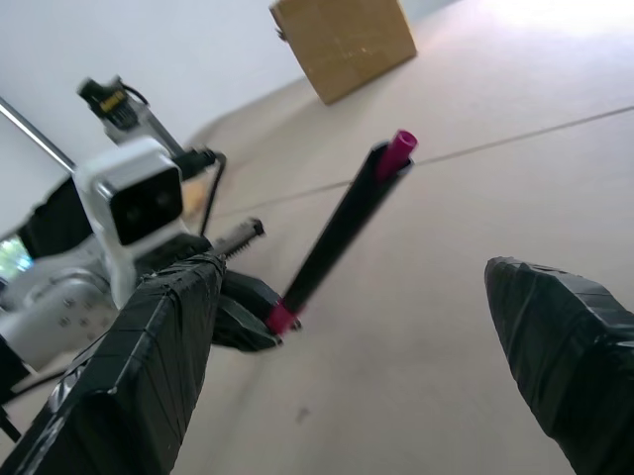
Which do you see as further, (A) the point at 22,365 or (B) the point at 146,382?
(A) the point at 22,365

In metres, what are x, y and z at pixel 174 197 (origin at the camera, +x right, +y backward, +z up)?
(-0.074, -0.211, 0.021)

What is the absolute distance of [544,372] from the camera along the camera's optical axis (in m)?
0.074

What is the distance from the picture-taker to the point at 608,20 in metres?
0.306

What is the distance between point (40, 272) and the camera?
0.248 meters

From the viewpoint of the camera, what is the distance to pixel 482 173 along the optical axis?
10.37 inches

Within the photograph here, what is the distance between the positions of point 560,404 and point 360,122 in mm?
398

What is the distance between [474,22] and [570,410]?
49.4cm

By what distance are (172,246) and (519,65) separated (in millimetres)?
319

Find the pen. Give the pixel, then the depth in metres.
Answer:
(342,228), 0.133 metres

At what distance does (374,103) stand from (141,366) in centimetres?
43.8

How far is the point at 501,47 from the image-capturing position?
369mm

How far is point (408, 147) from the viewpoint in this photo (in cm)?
10.8

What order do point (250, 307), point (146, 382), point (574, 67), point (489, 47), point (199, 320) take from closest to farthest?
point (146, 382), point (199, 320), point (250, 307), point (574, 67), point (489, 47)

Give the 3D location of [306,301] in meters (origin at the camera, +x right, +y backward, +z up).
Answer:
(-0.002, -0.160, -0.026)

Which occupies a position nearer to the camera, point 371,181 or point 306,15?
point 371,181

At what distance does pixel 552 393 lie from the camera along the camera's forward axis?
7.1 centimetres

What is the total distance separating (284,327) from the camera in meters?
0.172
